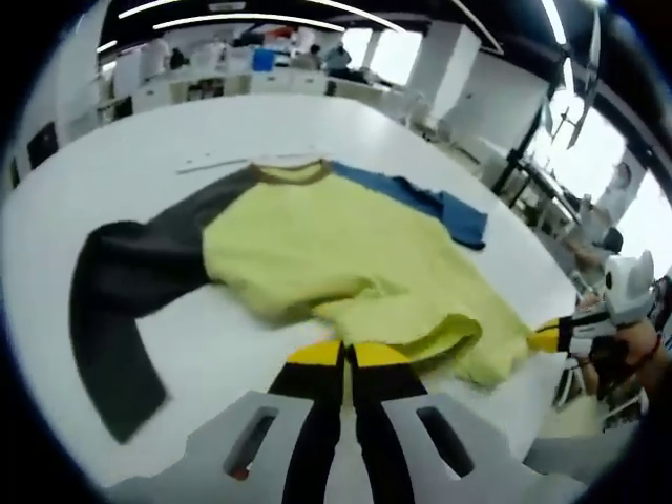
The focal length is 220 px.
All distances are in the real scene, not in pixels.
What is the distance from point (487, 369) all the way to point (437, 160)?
0.564 m

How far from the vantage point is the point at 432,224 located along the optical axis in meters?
0.301

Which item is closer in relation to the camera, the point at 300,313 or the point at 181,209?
the point at 300,313

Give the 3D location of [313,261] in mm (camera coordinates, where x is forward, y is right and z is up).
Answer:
(215, -30, -15)

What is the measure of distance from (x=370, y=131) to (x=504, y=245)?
459 millimetres

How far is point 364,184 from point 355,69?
2.674 metres

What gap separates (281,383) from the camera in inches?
2.84

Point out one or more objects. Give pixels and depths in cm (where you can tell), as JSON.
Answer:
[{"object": "garment", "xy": [336, 252], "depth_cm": 23.1}, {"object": "dark grey sleeve", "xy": [116, 294]}, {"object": "thin pale strip", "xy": [215, 165], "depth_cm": 29.7}, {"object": "blue sleeve", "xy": [441, 210], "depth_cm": 34.8}]

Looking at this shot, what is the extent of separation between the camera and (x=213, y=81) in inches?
112.80

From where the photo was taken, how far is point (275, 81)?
1.589 meters

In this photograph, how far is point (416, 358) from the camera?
155 mm

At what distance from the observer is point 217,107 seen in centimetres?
51.2

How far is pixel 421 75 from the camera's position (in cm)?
309.3

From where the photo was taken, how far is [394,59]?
3756 millimetres

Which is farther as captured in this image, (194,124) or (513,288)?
(194,124)

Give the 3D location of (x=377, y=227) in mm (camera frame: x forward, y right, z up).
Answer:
(276, 41, 24)

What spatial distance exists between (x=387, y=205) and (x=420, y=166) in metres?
0.245

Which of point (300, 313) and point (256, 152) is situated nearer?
point (300, 313)
